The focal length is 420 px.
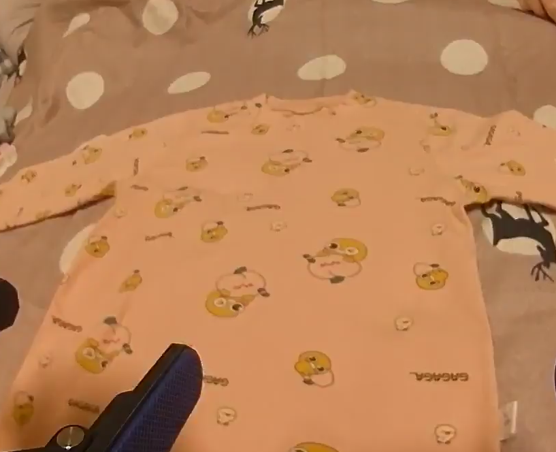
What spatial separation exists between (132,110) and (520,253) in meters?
0.527

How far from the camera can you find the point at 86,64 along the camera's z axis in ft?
2.068

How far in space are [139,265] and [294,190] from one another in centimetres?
15.3

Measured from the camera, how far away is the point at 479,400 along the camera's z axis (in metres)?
0.213

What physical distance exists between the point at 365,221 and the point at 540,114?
266 mm

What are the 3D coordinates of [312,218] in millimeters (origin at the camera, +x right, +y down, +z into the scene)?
(29, -6, 349)

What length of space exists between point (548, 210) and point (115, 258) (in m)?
0.385

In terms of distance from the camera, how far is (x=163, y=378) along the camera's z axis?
9.6 cm

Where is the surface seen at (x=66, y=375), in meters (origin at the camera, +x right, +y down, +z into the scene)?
(-0.170, 0.111, 0.282)

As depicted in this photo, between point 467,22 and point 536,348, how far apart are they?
492 mm

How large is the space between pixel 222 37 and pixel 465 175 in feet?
1.543

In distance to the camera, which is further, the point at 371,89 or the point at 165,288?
the point at 371,89

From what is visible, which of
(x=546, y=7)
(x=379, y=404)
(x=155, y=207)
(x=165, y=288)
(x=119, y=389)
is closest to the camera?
(x=379, y=404)

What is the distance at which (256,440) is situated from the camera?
228mm

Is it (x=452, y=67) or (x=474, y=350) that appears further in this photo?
(x=452, y=67)

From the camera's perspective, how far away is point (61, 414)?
259mm

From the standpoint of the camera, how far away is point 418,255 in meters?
0.299

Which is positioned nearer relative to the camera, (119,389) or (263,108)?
(119,389)

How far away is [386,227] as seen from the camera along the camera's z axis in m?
0.326

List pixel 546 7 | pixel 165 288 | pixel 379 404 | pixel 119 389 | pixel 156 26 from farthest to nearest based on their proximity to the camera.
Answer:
1. pixel 156 26
2. pixel 546 7
3. pixel 165 288
4. pixel 119 389
5. pixel 379 404

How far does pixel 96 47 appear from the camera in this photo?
63.9 centimetres

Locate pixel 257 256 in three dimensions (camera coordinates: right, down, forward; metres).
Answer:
(-0.016, 0.024, 0.330)

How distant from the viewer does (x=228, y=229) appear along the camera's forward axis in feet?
1.179
